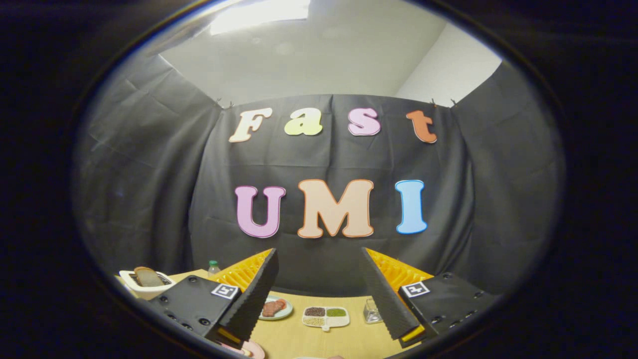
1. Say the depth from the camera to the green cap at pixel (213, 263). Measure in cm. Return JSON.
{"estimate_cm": 41.8}
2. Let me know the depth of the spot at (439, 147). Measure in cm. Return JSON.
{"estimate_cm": 74.9}
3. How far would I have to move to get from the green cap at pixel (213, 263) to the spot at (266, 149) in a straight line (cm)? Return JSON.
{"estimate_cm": 69.0}
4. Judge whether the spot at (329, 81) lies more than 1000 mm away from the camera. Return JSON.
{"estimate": true}
